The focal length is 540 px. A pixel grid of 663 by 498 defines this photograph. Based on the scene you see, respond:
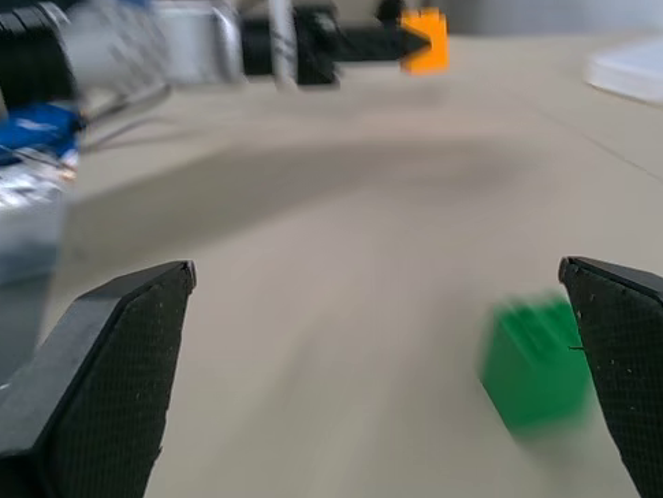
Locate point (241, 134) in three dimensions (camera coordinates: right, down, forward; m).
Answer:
(-0.074, -0.093, 0.442)

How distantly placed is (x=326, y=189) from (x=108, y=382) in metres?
0.300

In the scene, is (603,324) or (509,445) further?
(509,445)

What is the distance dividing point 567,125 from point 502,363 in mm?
333

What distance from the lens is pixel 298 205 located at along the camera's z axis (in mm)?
345

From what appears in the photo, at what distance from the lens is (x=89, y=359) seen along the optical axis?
0.214 ft

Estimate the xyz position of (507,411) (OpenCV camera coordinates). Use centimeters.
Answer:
(6.6, 6.0, 20.1)

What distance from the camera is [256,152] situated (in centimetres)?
41.3

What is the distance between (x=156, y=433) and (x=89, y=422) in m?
0.022

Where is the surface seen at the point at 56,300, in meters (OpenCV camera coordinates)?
(-0.136, 0.025, 0.273)

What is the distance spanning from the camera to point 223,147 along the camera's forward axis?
422 millimetres

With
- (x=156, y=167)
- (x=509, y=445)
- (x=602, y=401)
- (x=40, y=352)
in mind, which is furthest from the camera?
(x=156, y=167)

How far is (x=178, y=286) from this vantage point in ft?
0.311

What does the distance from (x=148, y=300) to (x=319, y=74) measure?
35.4 centimetres

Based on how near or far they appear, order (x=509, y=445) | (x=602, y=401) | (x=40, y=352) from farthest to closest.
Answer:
(x=509, y=445) > (x=602, y=401) > (x=40, y=352)

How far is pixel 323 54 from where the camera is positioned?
0.402m

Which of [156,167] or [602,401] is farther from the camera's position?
[156,167]

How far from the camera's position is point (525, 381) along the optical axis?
0.611 ft

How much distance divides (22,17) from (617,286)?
1.192 ft

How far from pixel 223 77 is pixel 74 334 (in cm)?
34.7

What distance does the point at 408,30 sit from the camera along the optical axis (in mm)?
418

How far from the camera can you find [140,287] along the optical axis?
0.082 m

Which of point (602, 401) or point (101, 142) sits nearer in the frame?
point (602, 401)
